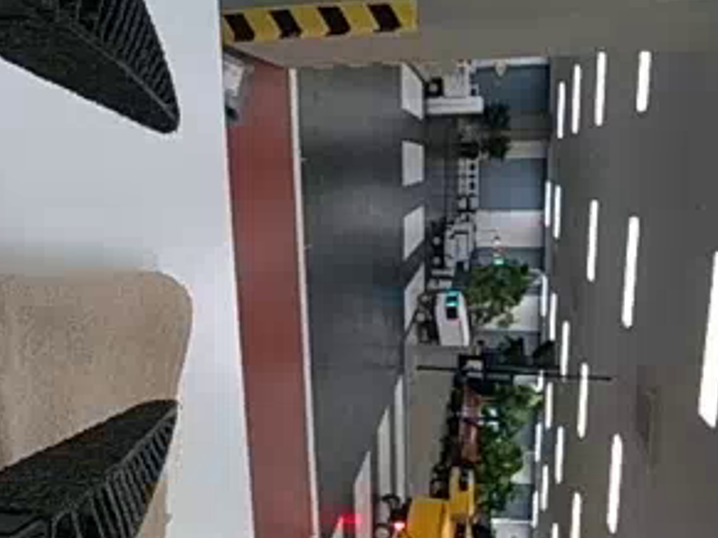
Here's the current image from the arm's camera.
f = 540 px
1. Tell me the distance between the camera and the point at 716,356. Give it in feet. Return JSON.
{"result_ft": 12}
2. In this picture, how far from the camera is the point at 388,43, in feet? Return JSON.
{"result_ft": 7}
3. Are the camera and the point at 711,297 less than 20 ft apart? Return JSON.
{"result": true}
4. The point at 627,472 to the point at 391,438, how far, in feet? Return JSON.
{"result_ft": 9}
